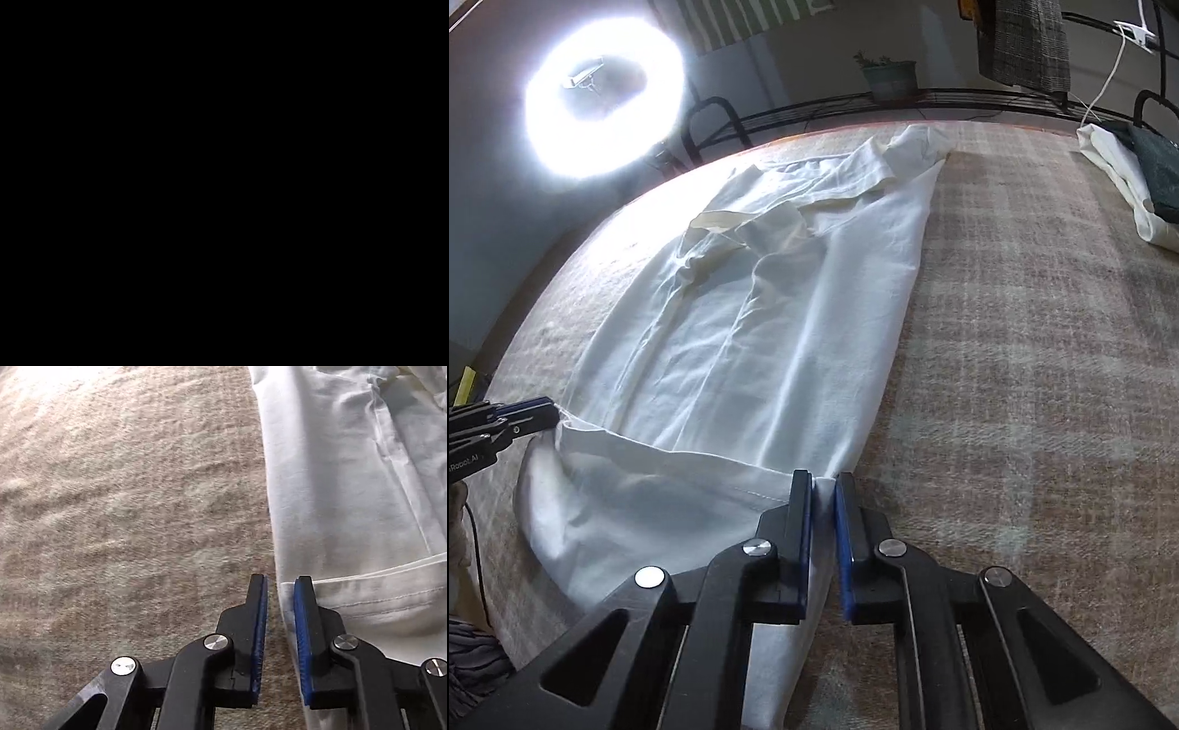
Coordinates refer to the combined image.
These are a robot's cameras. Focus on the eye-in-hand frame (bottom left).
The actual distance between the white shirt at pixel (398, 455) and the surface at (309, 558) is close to 85 mm.
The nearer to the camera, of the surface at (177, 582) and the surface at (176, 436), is the surface at (177, 582).
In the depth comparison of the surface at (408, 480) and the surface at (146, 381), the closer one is the surface at (408, 480).
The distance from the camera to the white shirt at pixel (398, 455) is 145 mm.
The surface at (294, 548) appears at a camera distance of 134 mm.
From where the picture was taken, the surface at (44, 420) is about 205 mm away.
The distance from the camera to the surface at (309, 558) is 132 mm.
